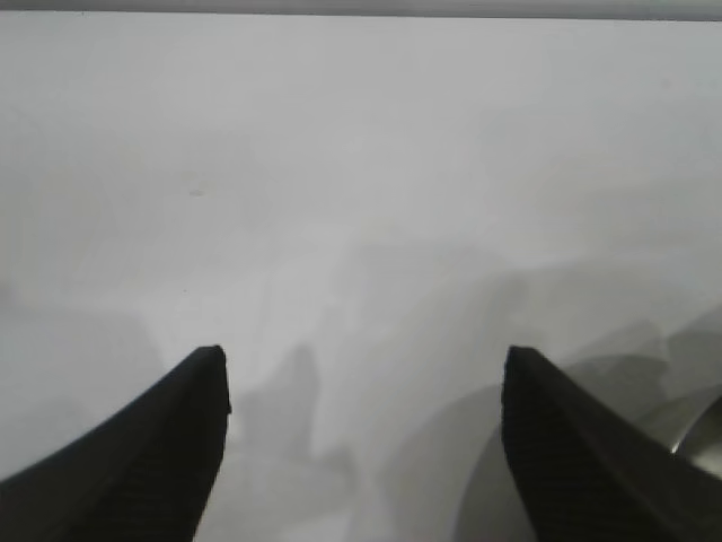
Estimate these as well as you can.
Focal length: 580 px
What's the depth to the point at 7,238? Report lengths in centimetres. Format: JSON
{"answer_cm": 23.2}

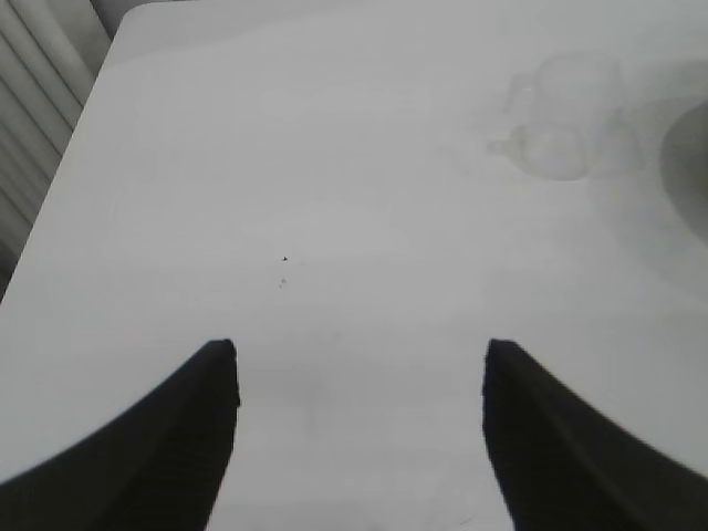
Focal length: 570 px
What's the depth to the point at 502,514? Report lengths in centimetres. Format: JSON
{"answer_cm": 31.1}

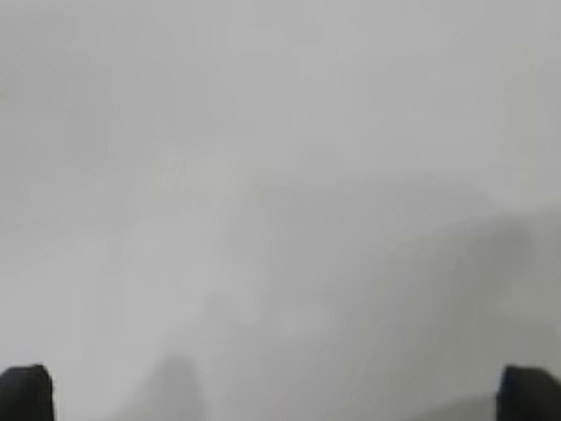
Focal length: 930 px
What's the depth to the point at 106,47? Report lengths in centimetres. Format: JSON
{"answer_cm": 27.7}

